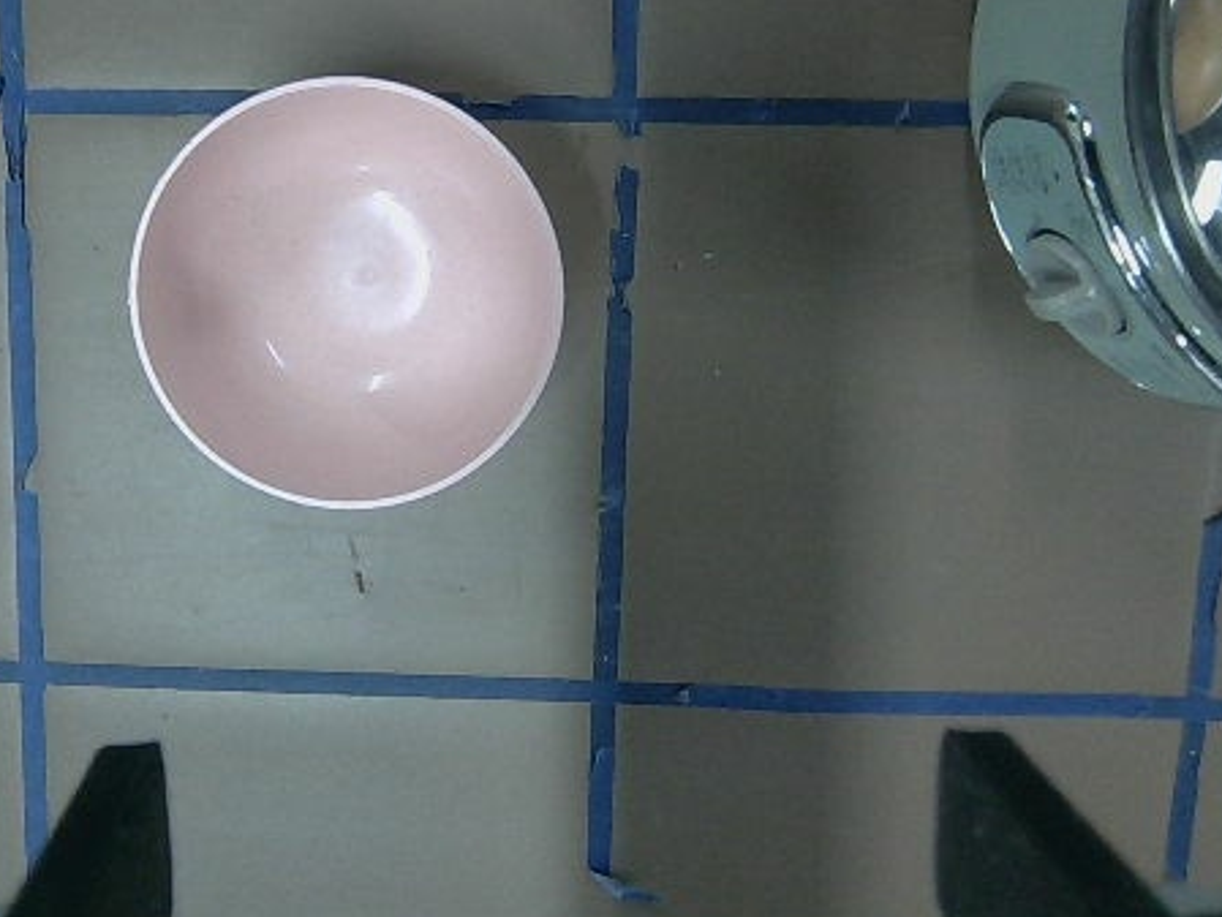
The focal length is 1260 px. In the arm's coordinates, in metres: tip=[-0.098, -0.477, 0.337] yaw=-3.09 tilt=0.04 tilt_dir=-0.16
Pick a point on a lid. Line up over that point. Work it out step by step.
Lid: pixel (1220, 42)
Spot straight below the gripper: (517, 404)
Error right in the image ≈ 0.225 m
Error up in the image ≈ 0.115 m
Image right, in the arm's axes = (cos(yaw), sin(yaw)) = (cos(-3.09), sin(-3.09)) = (-0.999, -0.052)
Image up, in the arm's axes = (-sin(yaw), cos(yaw)) = (0.052, -0.999)
Move = error right × image right + error up × image up = 0.225 × (-0.999, -0.052) + 0.115 × (0.052, -0.999) = (-0.219, -0.127) m
Target = tip + move = (-0.098, -0.477) + (-0.219, -0.127) = (-0.317, -0.604) m
Length of the move = √((-0.219)² + (-0.127)²) = 0.253 m
Lined up already (within 0.02 m)? 0.253 ≥ 0.02, so no
